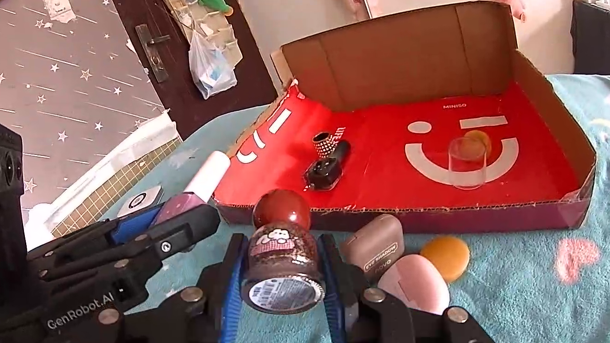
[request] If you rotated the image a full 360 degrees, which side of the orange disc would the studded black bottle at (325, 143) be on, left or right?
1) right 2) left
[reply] 2) left
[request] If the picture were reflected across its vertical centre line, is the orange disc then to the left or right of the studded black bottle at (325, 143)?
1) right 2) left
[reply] 2) left
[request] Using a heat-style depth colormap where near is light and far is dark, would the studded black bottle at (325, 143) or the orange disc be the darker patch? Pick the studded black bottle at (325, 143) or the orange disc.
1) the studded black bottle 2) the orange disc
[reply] 1) the studded black bottle
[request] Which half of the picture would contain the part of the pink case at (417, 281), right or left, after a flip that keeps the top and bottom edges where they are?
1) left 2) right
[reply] 1) left
